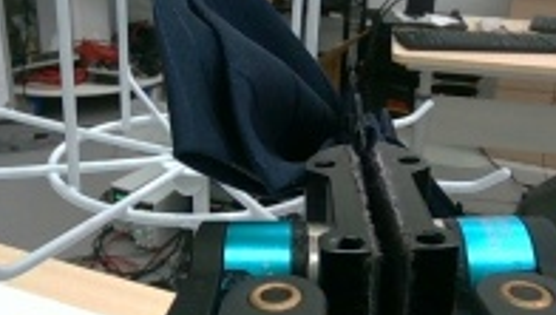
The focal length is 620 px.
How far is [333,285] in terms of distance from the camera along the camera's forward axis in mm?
80

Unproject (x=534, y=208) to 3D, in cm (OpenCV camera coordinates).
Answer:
(48.8, 9.7, 115.2)

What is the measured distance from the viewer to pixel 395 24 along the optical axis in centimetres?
157.0

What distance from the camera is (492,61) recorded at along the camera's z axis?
4.265 feet

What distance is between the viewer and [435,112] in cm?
178.1

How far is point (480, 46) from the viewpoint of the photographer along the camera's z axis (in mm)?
1373

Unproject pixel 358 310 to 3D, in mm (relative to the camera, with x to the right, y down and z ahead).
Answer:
(11, 20, 81)

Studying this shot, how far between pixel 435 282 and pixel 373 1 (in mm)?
3117

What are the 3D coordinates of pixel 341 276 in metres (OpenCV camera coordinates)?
(0.008, 0.016, 0.080)

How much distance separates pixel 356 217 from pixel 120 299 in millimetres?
453

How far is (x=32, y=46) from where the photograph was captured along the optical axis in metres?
2.87

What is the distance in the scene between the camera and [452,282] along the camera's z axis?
7.9cm

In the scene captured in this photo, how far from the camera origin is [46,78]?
2786mm

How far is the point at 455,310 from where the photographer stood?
3.16 inches
